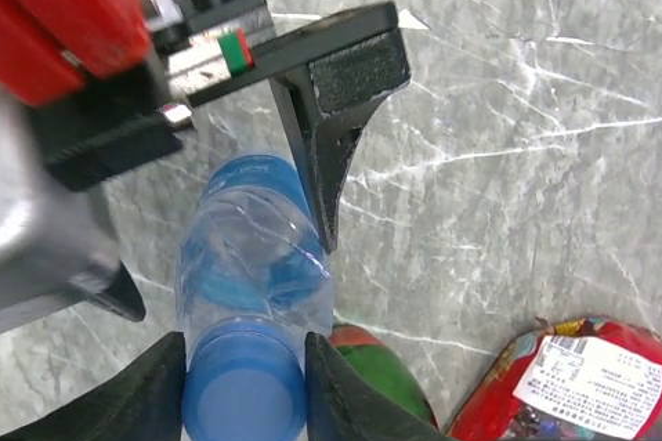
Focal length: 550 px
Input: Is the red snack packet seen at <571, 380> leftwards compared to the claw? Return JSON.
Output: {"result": false}
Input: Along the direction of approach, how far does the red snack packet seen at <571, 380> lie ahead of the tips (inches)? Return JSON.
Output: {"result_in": 4.0}
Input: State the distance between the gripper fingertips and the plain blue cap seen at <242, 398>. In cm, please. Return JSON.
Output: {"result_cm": 2.0}
